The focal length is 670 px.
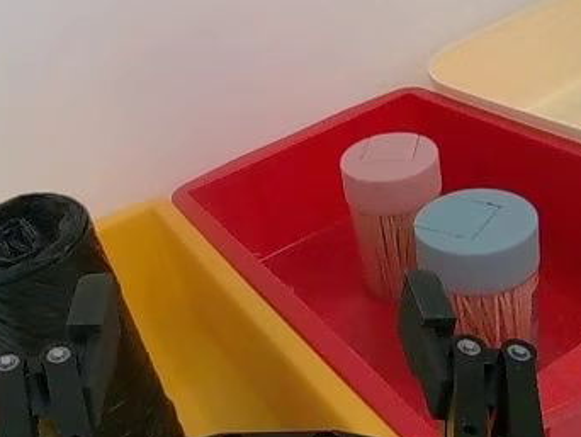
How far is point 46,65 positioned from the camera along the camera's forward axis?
39.2cm

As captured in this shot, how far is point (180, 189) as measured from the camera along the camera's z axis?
1.352ft

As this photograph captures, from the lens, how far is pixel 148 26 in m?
0.418

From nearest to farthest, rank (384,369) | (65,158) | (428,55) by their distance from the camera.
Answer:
(384,369) < (65,158) < (428,55)

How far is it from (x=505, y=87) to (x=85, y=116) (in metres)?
0.331

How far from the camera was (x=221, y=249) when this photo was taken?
34.5 cm

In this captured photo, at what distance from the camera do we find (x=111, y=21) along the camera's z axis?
0.404 m

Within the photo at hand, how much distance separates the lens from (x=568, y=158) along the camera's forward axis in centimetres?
36.0

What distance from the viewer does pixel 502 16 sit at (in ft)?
1.882

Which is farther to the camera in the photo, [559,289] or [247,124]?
[247,124]

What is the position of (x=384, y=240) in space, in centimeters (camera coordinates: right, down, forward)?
(5.0, 1.2, 36.5)

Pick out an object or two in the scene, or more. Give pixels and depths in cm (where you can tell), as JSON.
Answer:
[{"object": "blue-lidded jar", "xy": [478, 238], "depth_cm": 29.1}, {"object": "garbage bag", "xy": [29, 271]}]

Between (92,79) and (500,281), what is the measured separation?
0.269 metres

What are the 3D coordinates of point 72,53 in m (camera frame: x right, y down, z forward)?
(-0.132, -0.099, 0.398)

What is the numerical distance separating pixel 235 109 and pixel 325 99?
0.253 ft

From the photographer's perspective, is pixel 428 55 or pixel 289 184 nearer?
pixel 289 184

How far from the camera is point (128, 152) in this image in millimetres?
439
